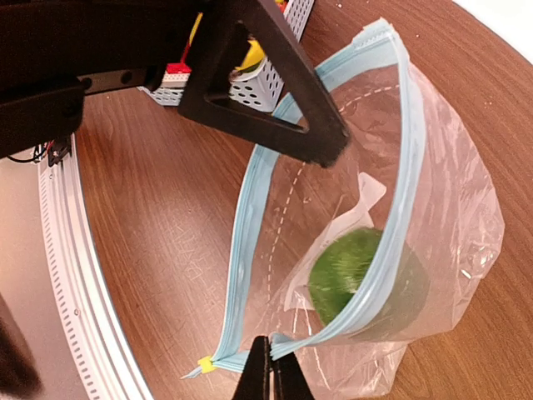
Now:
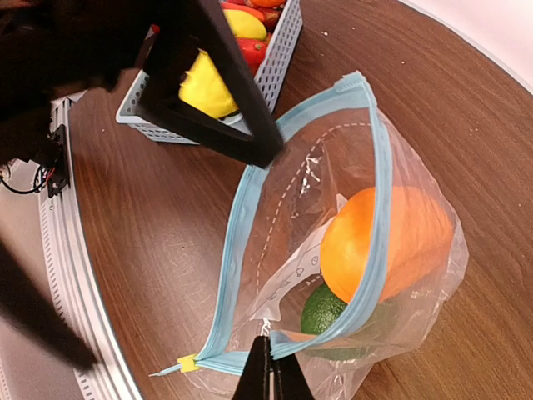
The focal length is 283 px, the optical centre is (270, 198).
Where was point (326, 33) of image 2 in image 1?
[340, 5]
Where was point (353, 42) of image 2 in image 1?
[367, 14]
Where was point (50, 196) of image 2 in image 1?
[50, 165]
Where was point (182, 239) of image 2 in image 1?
[189, 203]
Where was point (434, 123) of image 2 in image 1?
[449, 94]
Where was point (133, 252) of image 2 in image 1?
[136, 217]
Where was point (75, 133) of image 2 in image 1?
hidden
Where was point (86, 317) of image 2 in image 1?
[84, 288]
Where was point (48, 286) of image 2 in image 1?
[45, 257]
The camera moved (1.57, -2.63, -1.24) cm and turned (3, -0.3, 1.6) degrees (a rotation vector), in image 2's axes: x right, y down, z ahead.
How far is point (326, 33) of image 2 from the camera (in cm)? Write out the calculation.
Match in image 1: (340, 5)
Lens distortion: too large to triangulate
Estimated depth ≈ 40.8 cm
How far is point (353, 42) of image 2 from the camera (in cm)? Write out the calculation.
Match in image 1: (367, 14)
Lens distortion: too large to triangulate
Estimated depth ≈ 38.7 cm
